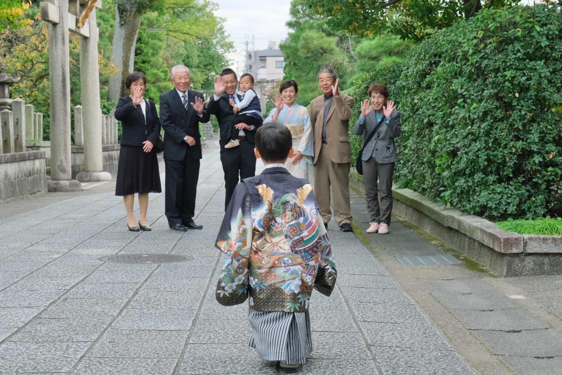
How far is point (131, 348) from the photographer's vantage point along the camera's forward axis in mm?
3805

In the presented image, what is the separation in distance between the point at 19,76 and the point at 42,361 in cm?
1767

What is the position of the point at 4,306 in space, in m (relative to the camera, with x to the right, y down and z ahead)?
(-1.94, 0.83, 4.64)

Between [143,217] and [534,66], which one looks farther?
[143,217]

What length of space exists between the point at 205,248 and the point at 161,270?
1.18 metres

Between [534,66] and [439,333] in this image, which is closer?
[439,333]

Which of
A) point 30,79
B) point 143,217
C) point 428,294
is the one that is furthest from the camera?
point 30,79

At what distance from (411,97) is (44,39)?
550 inches

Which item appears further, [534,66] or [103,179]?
[103,179]

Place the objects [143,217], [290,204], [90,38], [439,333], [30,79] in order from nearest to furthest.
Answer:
1. [290,204]
2. [439,333]
3. [143,217]
4. [90,38]
5. [30,79]

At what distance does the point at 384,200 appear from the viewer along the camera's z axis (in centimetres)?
805

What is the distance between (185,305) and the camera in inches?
186

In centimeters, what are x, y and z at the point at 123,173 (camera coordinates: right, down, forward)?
(-188, -16, 791)

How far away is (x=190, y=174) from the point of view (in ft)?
26.7

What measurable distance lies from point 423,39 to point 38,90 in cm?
1341

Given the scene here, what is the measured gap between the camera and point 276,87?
7331cm

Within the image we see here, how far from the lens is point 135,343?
3.89 meters

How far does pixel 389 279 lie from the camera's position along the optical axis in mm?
5648

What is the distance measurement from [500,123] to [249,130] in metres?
3.00

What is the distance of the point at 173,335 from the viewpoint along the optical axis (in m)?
4.04

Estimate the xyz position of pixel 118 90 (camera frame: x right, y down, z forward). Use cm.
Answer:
(-600, -361, 2455)

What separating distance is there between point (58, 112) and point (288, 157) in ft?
35.8

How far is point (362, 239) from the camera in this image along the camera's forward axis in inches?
302
